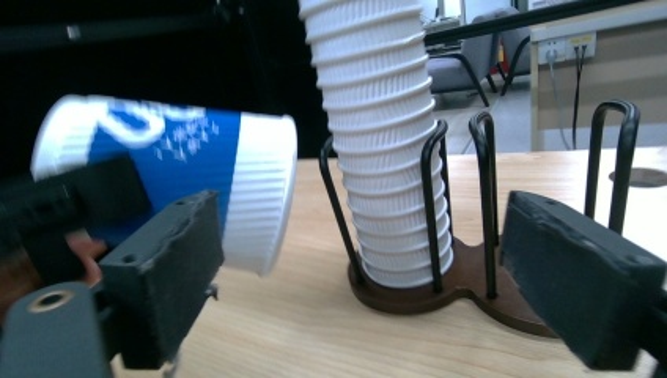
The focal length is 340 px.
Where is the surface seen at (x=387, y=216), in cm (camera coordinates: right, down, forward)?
(4.0, 2.0, 24.6)

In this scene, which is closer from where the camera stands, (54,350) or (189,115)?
(54,350)

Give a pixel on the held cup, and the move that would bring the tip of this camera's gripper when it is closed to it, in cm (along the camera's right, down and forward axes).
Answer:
(172, 166), offset (-6.9, -1.5, 1.6)

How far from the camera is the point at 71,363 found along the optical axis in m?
0.046

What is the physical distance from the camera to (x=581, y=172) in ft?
1.278

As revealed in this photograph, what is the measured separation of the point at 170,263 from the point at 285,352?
217 millimetres

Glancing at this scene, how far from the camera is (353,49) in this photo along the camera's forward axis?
205mm

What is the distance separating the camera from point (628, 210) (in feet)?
1.016

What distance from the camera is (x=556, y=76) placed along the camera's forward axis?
128.4cm

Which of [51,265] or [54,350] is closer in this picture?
[54,350]

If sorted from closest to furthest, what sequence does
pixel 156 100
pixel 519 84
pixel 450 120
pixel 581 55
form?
pixel 156 100 → pixel 581 55 → pixel 450 120 → pixel 519 84

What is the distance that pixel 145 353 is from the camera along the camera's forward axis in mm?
65

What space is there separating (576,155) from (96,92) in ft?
3.759

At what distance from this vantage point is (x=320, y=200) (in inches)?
19.15

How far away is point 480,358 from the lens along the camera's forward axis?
0.214 meters

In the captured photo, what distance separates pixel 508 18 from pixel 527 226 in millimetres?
1095

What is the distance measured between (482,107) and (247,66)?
237.6 centimetres

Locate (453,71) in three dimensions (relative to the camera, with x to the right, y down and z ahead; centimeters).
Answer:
(109.8, -105.7, 308.0)
